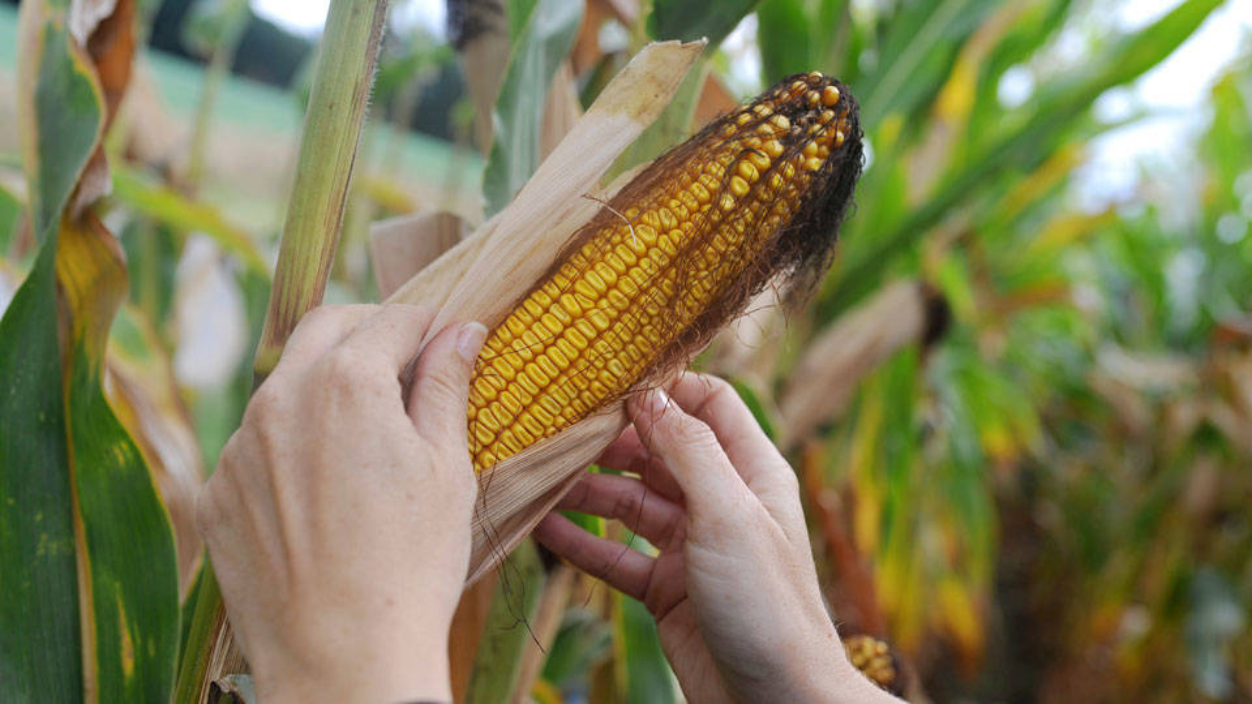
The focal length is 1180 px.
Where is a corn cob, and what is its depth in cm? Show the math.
Location: (672, 264)
Edge pixels: (472, 436), (852, 103)
Apparent size = √((852 - 472)² + (436 - 103)²) = 505 px
True size ≈ 15.5 cm
Distance from the camera = focal length × true size / apparent size = 1180 × 15.5 / 505 = 36.2 cm
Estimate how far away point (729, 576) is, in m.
0.373
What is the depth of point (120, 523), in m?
0.409
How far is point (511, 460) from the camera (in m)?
0.359
